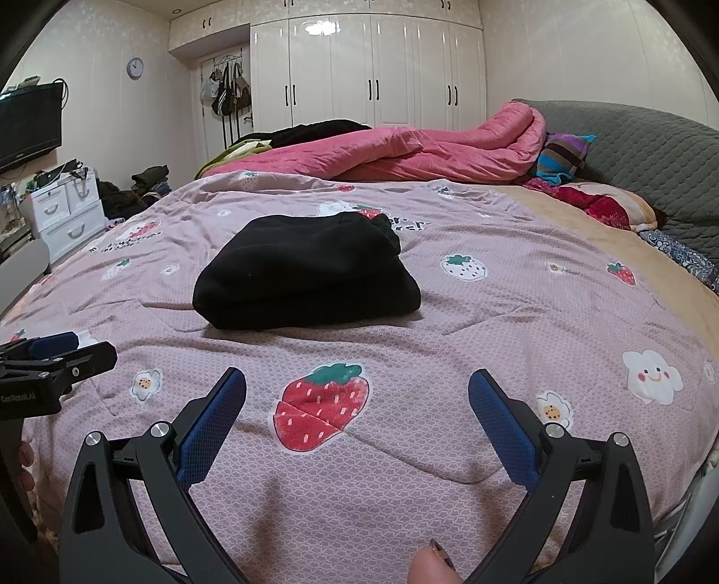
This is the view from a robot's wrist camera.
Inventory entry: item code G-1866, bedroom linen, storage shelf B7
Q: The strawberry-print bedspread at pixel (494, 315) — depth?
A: Approx. 9.3 in.
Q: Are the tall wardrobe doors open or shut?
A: The tall wardrobe doors are shut.
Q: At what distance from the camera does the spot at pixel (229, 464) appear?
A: Approx. 4.7 in.
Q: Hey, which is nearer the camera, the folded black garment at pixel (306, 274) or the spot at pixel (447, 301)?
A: The folded black garment at pixel (306, 274).
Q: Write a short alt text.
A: A gripper's two blue-padded jaws reach toward a folded black garment on a bed with a pink strawberry-print cover.
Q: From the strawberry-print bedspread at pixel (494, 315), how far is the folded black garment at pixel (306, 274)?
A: Approx. 6.8 in.
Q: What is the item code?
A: G-1866
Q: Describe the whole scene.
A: A bedroom is seen from behind a black gripper with blue pads, with a folded black garment lying on a pale pink strawberry-print bedspread. A bright pink quilt is bunched at the far side of the bed, near a grey quilted headboard and a colourful pillow. White wardrobes line the back wall, and a dark screen and white drawers are on the left.
